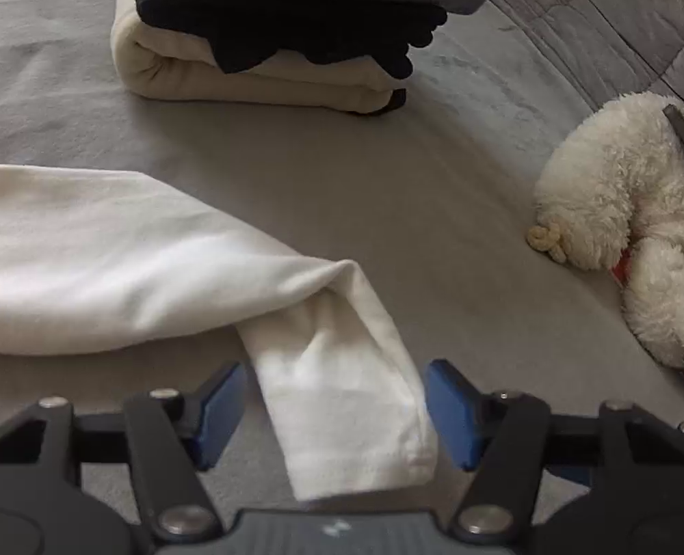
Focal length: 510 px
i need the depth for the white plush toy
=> 14.0 inches
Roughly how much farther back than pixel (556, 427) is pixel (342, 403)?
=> 4.1 inches
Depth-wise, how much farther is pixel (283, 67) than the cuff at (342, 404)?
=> 3.1 inches
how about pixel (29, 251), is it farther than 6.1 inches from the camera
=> Yes
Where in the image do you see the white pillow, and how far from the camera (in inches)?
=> No white pillow in this image
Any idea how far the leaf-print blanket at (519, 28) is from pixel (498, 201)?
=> Not visible
